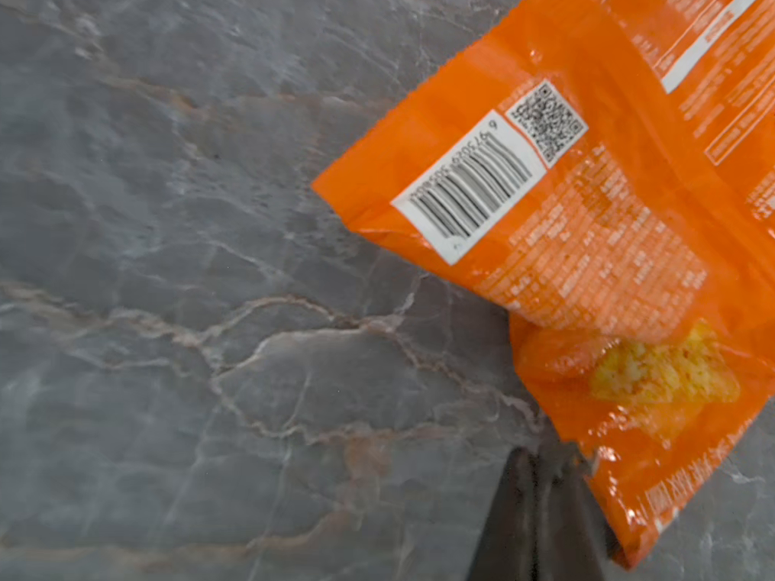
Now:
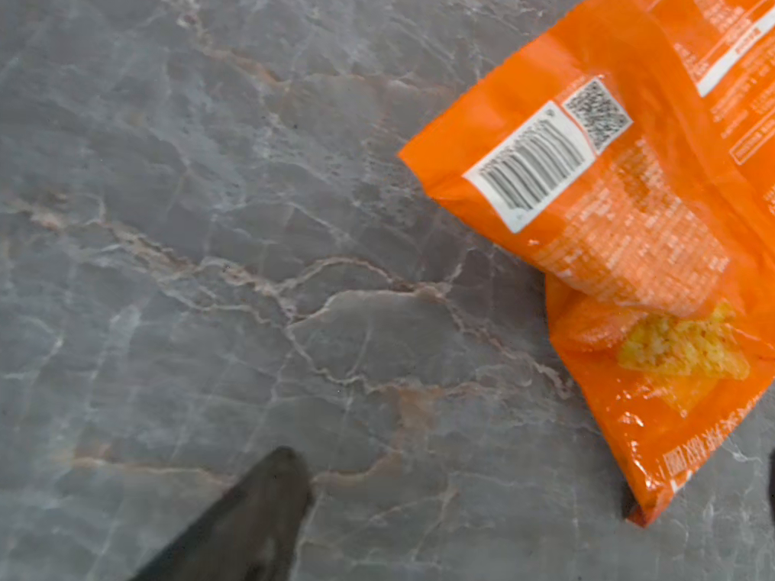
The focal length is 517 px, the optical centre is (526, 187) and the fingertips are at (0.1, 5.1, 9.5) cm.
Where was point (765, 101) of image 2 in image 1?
[742, 93]
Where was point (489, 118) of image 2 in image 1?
[420, 136]
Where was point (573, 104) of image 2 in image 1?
[519, 112]
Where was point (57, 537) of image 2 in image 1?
out of view
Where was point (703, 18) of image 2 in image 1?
[666, 5]
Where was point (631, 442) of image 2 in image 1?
[610, 479]
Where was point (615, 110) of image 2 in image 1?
[569, 115]
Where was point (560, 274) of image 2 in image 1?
[509, 306]
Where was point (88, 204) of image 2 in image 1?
out of view
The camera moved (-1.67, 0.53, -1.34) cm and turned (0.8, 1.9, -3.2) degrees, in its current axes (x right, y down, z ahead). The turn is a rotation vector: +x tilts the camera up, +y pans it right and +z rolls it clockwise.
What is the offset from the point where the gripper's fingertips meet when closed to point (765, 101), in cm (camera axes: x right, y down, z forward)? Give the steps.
Same point in image 1: (742, 93)
Lens distortion: small
Corrected for the turn = (742, 93) rotated by (-0.8, -1.9, 3.2) degrees = (726, 113)
Disparity in x = 726 - 765 = -39 px
Pixels from centre = 726 - 526 = 200 px
Depth = (focal length * move right - pixels from centre * move ahead) / disparity = (517 * (-1.67) - 200 * (-1.34)) / (-39) = (-863.39 - (-268)) / (-39) = -595.39 / (-39) = 15.3 cm
Right of the camera = (x - centre x) * depth / focal length = (765 - 526) * 15.3 / 517 = 7.1 cm
Down from the camera = (y - centre y) * depth / focal length = (101 - 187) * 15.3 / 517 = -2.5 cm
Offset = (right, down, depth) - fingertips = (7.1, -2.5, 15.3) - (0.1, 5.1, 9.5) = (7.0, -7.6, 5.8) cm
Between the fingers? no
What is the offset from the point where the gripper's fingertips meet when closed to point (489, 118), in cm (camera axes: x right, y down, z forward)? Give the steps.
Same point in image 1: (420, 136)
Lens distortion: small
Corrected for the turn = (420, 136) rotated by (-0.8, -1.9, 3.2) degrees = (405, 137)
Disparity in x = 405 - 489 = -84 px
Pixels from centre = 405 - 526 = -121 px
Depth = (focal length * move right - pixels from centre * move ahead) / disparity = (517 * (-1.67) - (-121) * (-1.34)) / (-84) = (-863.39 - 162.14) / (-84) = -1025.53 / (-84) = 12.2 cm
Right of the camera = (x - centre x) * depth / focal length = (489 - 526) * 12.2 / 517 = -0.9 cm
Down from the camera = (y - centre y) * depth / focal length = (118 - 187) * 12.2 / 517 = -1.6 cm
Offset = (right, down, depth) - fingertips = (-0.9, -1.6, 12.2) - (0.1, 5.1, 9.5) = (-1.0, -6.7, 2.7) cm
Between the fingers? no
